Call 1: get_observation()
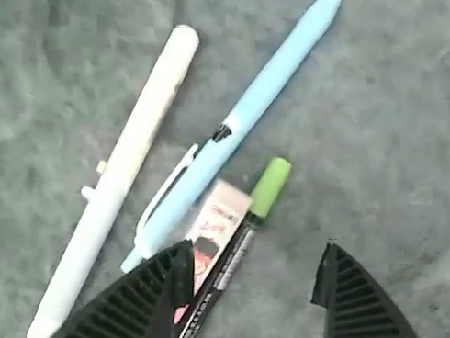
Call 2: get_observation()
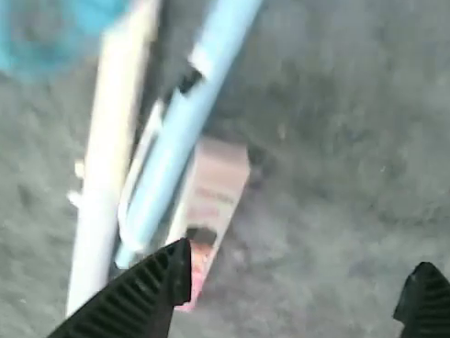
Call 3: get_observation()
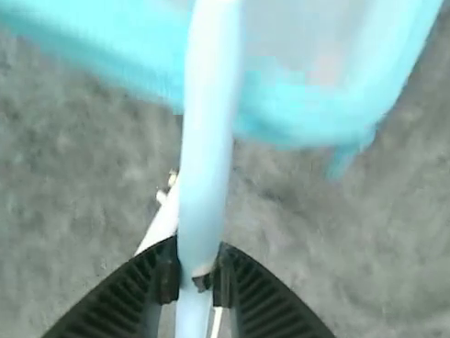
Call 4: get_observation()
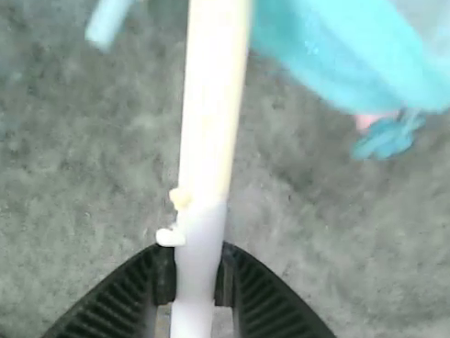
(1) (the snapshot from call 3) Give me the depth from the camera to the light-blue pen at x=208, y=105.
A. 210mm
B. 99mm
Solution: B. 99mm
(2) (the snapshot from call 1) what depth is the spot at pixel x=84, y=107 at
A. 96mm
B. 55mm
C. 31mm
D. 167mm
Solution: D. 167mm
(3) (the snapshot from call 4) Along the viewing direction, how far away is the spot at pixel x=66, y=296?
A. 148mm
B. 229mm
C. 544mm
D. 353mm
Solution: B. 229mm
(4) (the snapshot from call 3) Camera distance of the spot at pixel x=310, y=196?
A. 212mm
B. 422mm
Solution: A. 212mm
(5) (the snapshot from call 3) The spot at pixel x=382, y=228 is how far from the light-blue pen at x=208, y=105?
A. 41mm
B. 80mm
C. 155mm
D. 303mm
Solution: C. 155mm
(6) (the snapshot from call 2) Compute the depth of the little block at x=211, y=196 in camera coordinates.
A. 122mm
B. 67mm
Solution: A. 122mm
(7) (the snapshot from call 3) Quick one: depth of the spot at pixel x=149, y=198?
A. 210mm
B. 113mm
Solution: A. 210mm
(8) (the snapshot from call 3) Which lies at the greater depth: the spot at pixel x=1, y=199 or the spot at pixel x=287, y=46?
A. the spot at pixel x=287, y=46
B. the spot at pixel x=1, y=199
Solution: B. the spot at pixel x=1, y=199
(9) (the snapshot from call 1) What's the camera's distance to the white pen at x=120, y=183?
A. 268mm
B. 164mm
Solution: B. 164mm
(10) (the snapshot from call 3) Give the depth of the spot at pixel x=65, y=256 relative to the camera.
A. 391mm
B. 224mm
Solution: B. 224mm
